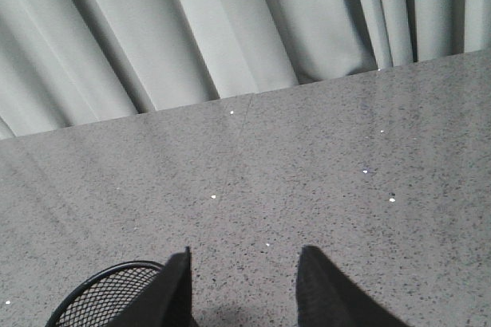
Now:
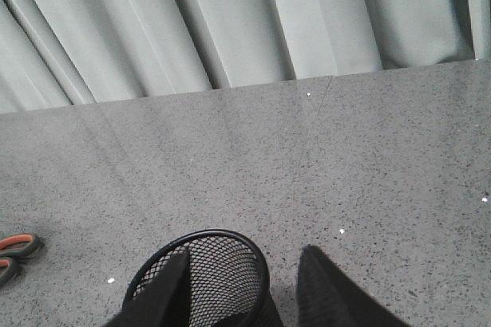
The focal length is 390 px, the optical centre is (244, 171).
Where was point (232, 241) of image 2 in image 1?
[150, 271]
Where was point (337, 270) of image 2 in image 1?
on the gripper
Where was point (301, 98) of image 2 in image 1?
[225, 117]
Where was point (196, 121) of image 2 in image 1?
[121, 148]
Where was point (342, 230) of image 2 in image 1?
[267, 244]
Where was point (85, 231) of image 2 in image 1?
[7, 276]
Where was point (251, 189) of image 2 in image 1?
[179, 212]
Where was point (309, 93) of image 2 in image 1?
[232, 112]
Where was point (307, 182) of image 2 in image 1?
[234, 199]
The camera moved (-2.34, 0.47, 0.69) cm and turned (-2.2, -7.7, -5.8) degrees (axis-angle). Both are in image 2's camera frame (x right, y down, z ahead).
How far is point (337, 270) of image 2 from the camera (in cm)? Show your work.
Match in image 1: it moves with the camera, so can't triangulate
Depth ≈ 9.6 cm
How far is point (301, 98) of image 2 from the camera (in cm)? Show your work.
Match in image 1: (225, 117)
Lens distortion: small
Corrected for the turn = (225, 117) rotated by (2.2, 7.7, 5.8) degrees = (284, 102)
Parallax in x = 284 − 301 = -17 px
Pixels from centre = 284 − 244 = 40 px
Depth = (focal length × move right − pixels from centre × move ahead) ÷ parallax = (390 × (-2.34) − 40 × 0.69) ÷ (-17) = (-912.6 − 27.6) ÷ (-17) = -940.2 ÷ (-17) = 55.3 cm
